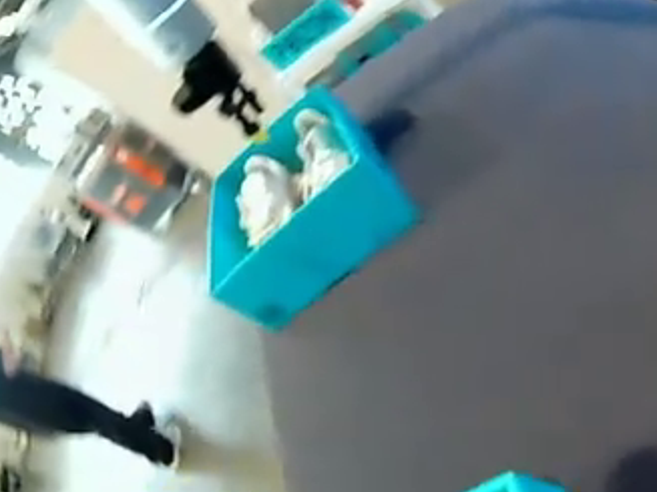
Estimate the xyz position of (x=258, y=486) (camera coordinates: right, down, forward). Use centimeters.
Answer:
(-34.6, 100.6, 160.8)

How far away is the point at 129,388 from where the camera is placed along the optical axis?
10.472ft

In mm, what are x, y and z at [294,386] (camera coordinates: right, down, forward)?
(-54, 202, 598)

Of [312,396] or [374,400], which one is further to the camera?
[312,396]

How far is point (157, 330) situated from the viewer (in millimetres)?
3254

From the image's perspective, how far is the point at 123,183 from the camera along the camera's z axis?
159.28 inches

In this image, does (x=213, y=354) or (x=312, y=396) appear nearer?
(x=312, y=396)

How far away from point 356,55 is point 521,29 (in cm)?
132.8

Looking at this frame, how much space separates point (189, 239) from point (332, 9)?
2.582 m

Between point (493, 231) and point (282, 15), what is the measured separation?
164.0 cm

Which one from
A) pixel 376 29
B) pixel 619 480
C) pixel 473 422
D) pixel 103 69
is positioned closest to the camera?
pixel 619 480

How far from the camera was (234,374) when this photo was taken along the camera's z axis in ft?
7.038

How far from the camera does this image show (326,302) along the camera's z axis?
2.122 feet

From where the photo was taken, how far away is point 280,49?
5.715ft

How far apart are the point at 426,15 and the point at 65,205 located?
7683mm

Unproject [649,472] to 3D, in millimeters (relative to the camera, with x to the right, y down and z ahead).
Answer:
(267, 181, 242)

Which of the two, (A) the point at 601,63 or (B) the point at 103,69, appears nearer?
(A) the point at 601,63

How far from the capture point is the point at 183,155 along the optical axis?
2817 mm

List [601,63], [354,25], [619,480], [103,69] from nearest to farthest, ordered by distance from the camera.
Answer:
[619,480]
[601,63]
[354,25]
[103,69]

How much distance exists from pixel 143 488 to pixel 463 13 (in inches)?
117.53

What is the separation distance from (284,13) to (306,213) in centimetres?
153.6

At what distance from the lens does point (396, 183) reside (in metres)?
0.663

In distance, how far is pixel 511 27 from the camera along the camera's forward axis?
2.479 feet
